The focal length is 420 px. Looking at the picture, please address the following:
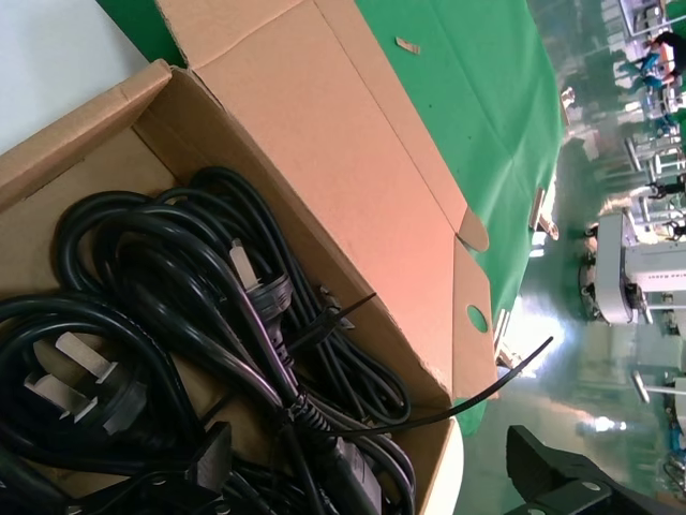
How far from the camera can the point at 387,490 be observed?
0.706 feet

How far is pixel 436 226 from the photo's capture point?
1.187 ft

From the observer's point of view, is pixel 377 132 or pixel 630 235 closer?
pixel 377 132

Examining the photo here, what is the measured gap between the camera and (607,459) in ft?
10.57

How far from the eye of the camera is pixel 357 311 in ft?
0.75

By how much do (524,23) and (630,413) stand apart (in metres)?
4.38

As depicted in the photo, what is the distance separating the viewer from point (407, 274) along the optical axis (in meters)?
0.27

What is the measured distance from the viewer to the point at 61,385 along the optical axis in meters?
0.15

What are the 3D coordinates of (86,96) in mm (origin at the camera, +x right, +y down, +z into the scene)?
(-114, -72, 183)

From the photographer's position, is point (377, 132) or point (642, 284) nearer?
point (377, 132)

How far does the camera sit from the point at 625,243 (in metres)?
2.96

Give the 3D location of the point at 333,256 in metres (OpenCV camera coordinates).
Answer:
(-0.006, -0.002, 0.211)

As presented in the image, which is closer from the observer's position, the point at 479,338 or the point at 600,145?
the point at 479,338

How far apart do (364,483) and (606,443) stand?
3.91m

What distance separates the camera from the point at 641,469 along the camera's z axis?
390.2 centimetres

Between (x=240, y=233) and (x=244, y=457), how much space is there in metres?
0.11

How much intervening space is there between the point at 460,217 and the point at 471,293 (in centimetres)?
9.0
